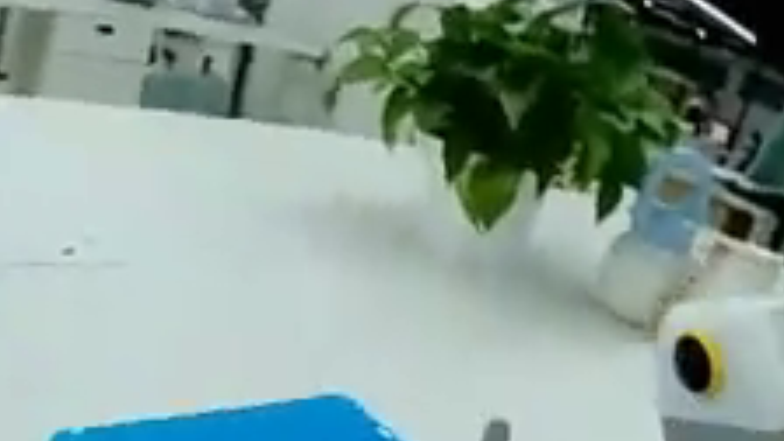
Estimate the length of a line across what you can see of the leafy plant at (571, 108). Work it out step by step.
True span ≈ 33.8 cm
Edge pixels: (381, 121), (675, 101)
Span in the image = sqrt((675 - 381)^2 + (121 - 101)^2) = 295 px
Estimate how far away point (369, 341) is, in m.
0.579
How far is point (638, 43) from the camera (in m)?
0.774
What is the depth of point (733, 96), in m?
4.796
